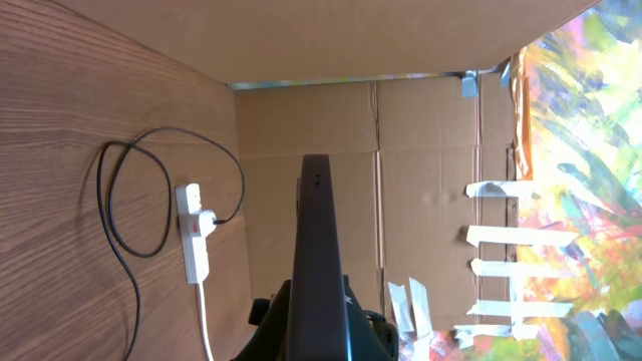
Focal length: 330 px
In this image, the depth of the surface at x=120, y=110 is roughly 0.50 m.
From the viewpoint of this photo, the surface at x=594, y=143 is 0.95 m away.
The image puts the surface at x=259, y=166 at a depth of 1.05 m.
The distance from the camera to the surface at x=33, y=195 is 0.35 m.
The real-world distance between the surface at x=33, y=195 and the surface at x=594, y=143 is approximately 1.28 m.
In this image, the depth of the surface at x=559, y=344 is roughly 1.04 m.
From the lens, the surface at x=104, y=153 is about 0.46 m away.
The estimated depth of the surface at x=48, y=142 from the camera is 0.37 m.
